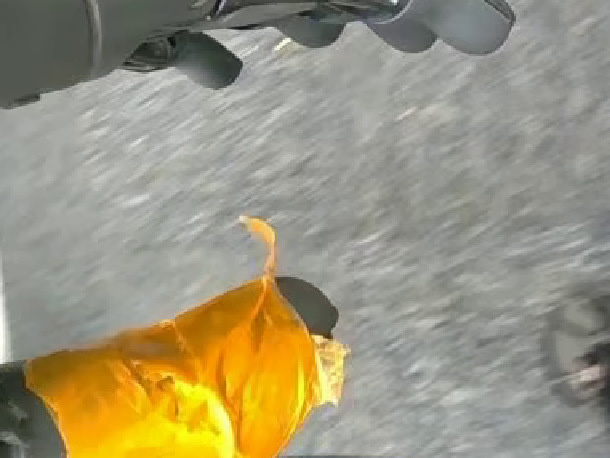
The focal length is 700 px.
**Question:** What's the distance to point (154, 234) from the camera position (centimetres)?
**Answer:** 81.0 cm

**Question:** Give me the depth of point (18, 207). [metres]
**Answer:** 0.978 m

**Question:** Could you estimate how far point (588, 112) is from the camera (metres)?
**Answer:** 0.498 m

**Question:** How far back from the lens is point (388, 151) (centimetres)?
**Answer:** 60.3 cm

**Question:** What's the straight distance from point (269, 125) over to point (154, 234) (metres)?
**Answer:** 0.221 m

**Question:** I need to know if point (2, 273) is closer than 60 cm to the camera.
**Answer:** no

